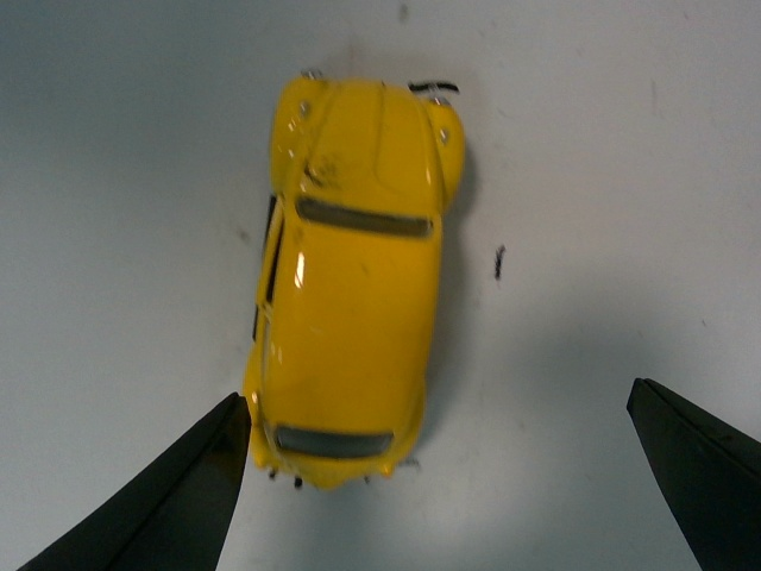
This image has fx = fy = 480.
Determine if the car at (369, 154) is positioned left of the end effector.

yes

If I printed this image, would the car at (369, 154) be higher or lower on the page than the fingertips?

higher

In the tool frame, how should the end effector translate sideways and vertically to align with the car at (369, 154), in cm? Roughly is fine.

1 centimetre to the left and 4 centimetres up

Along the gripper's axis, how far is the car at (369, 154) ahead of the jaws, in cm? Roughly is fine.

3 centimetres

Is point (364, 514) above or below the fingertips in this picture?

below

